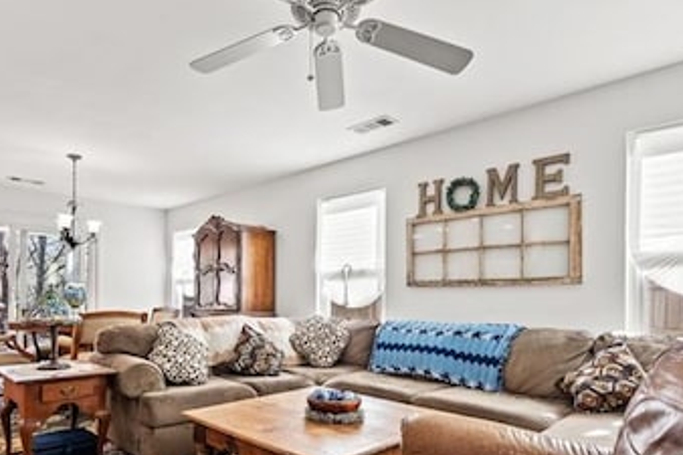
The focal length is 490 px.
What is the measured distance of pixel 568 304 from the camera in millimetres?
3510

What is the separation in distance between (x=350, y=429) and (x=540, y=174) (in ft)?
8.13

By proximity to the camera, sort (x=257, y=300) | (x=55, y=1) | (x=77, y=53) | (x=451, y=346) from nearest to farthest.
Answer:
(x=55, y=1), (x=77, y=53), (x=451, y=346), (x=257, y=300)

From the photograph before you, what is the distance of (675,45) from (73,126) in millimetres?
4176

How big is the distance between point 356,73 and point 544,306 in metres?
2.10

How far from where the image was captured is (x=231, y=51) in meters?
2.23

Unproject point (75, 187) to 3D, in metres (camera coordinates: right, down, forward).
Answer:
(-3.45, -0.48, 6.17)

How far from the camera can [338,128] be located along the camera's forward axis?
4.27 m

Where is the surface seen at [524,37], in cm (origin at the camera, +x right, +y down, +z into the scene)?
(95, -98, 288)

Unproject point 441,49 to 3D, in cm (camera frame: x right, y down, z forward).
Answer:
(40, -71, 220)

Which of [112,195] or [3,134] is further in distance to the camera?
[112,195]

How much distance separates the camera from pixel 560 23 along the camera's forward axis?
9.02 feet

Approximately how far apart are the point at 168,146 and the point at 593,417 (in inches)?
158

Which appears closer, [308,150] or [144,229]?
[308,150]

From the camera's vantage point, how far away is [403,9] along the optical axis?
256cm

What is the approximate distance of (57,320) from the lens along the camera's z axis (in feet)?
9.24

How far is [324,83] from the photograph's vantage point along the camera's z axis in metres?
2.36

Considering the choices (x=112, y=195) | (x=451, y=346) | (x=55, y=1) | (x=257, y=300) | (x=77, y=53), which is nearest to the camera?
(x=55, y=1)

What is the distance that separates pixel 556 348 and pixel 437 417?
6.53 feet

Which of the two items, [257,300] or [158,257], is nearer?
[257,300]

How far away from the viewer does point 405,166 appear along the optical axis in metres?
4.61

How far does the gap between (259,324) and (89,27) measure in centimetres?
243

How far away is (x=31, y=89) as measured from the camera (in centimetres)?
333
